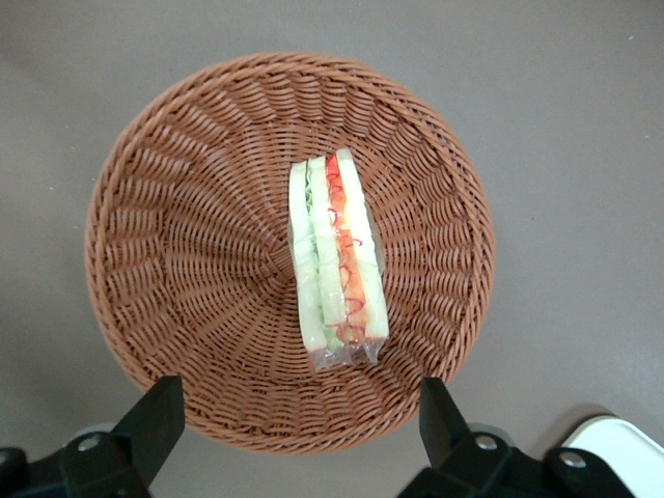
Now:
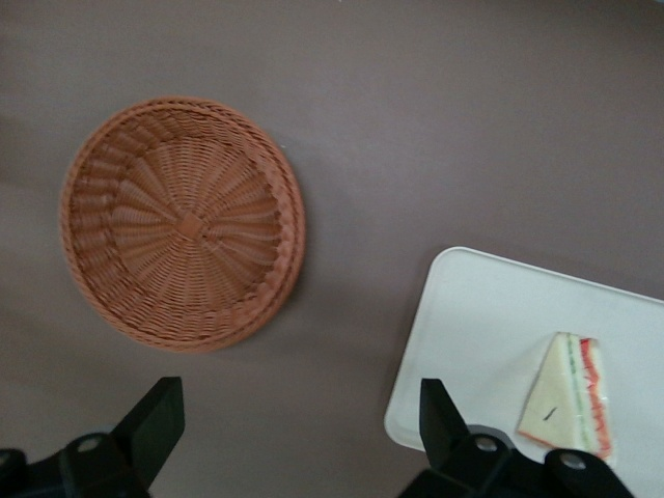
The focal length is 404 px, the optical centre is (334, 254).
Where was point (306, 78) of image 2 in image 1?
[536, 122]
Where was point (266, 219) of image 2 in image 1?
[402, 292]
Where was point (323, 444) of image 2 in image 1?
out of view
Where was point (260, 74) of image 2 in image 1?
[478, 87]
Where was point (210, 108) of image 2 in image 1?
[416, 113]
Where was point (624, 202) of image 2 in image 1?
out of view
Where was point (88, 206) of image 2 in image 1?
[150, 170]
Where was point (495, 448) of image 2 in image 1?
on the gripper
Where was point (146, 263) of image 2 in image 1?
[201, 280]
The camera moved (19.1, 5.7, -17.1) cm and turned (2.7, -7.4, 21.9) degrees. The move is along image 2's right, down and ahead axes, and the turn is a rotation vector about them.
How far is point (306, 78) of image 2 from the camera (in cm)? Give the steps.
In image 1: (536, 122)
Lens distortion: small
Without the rotation = (536, 122) rotated by (-2.7, 7.4, -21.9) degrees = (534, 56)
Shift in x = 534 − 306 = 228 px
Pixels from centre = 534 − 334 = 200 px
Depth = (focal length × move right − pixels from centre × move ahead) ÷ shift = (404 × 19.1 − 200 × (-17.1)) ÷ 228 = (7716.4 − (-3420)) ÷ 228 = 11136.4 ÷ 228 = 48.8 cm
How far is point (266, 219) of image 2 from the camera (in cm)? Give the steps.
In image 1: (402, 292)
Lens distortion: small
Without the rotation = (402, 292) rotated by (-2.7, 7.4, -21.9) degrees = (470, 273)
Shift in x = 470 − 266 = 204 px
Pixels from centre = 470 − 334 = 136 px
Depth = (focal length × move right − pixels from centre × move ahead) ÷ shift = (404 × 19.1 − 136 × (-17.1)) ÷ 204 = (7716.4 − (-2325.6)) ÷ 204 = 10042 ÷ 204 = 49.2 cm
